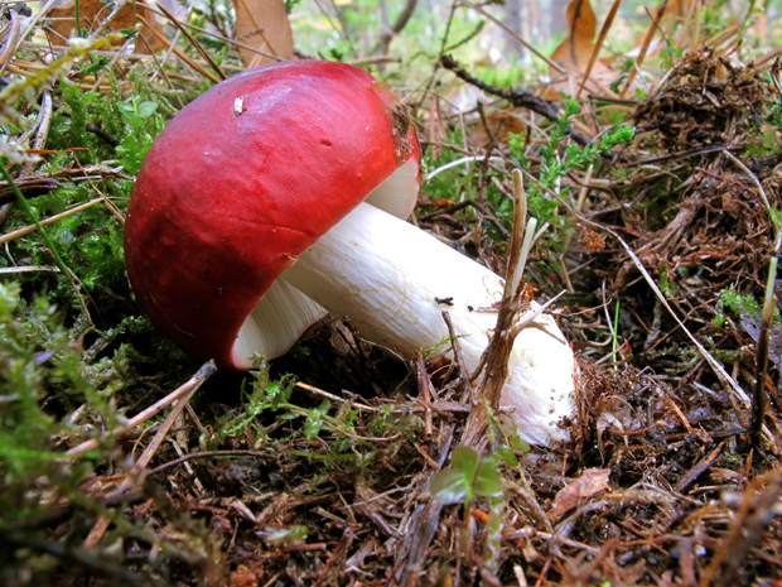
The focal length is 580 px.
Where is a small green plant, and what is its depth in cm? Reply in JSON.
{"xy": [563, 163], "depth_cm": 18.2}
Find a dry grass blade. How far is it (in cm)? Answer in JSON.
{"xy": [154, 444], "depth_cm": 11.2}
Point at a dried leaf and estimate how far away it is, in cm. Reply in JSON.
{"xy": [580, 491], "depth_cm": 11.2}
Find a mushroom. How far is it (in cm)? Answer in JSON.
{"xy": [314, 235], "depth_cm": 11.3}
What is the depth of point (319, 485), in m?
0.116
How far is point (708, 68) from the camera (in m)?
0.191
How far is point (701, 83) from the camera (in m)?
0.192
